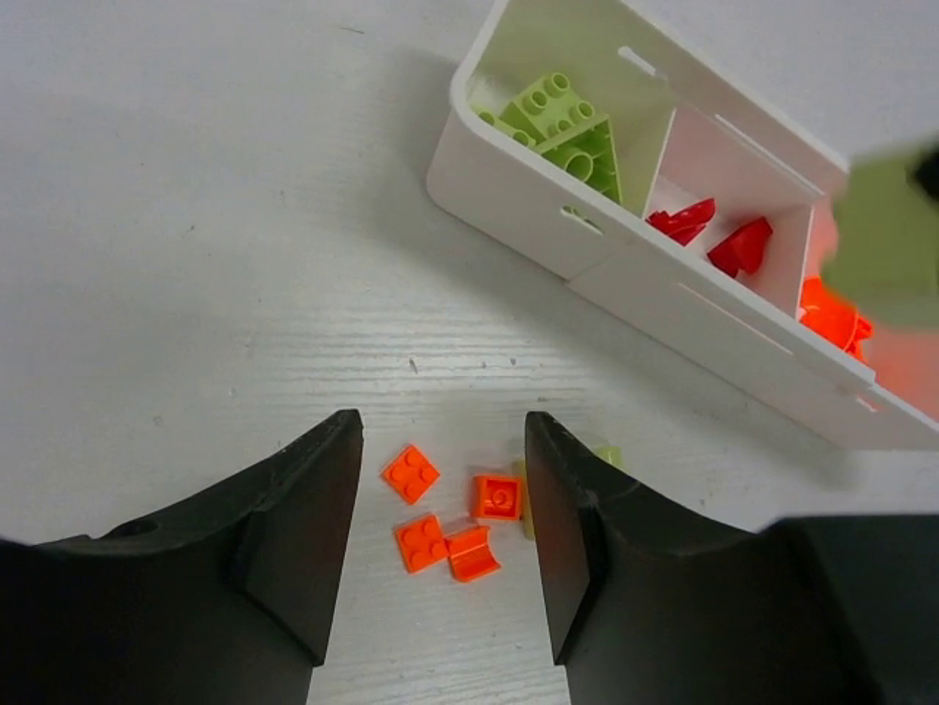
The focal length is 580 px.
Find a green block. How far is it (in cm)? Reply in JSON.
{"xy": [882, 268], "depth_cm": 11.4}
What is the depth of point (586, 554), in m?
0.079
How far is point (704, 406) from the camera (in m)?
0.275
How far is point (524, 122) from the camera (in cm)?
24.2
